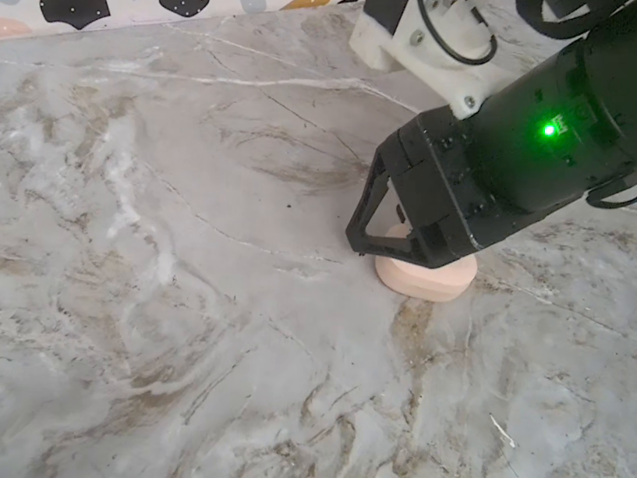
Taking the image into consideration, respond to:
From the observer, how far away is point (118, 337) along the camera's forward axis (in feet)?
0.900

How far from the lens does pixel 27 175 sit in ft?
1.057

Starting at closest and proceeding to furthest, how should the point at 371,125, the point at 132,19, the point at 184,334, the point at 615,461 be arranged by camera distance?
the point at 184,334
the point at 615,461
the point at 371,125
the point at 132,19

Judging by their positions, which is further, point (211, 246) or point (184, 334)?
point (211, 246)

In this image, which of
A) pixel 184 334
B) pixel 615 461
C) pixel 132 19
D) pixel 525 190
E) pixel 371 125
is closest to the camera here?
pixel 525 190

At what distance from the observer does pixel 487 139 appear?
10.10 inches

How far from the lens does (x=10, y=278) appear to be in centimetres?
27.7

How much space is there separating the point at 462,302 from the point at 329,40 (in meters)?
0.274

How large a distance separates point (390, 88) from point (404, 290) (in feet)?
0.683

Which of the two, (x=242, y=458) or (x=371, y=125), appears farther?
(x=371, y=125)

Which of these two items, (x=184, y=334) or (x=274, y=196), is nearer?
(x=184, y=334)

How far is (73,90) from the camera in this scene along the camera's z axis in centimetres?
38.0

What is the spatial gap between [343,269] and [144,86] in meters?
0.210

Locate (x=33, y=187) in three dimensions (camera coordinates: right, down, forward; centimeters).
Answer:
(-18.7, -3.1, 31.8)

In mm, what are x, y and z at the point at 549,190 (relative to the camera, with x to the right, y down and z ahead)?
(99, -19, 249)

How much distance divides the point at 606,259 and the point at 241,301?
0.275 meters

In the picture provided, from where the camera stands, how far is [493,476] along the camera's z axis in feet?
0.946

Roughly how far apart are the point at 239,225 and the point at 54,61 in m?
0.206

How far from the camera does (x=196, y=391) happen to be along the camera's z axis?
269mm

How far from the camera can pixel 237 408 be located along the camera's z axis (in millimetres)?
270

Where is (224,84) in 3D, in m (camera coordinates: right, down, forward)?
(-0.081, -0.118, 0.428)

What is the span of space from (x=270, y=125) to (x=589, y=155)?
9.44 inches

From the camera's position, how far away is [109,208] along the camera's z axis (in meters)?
0.324
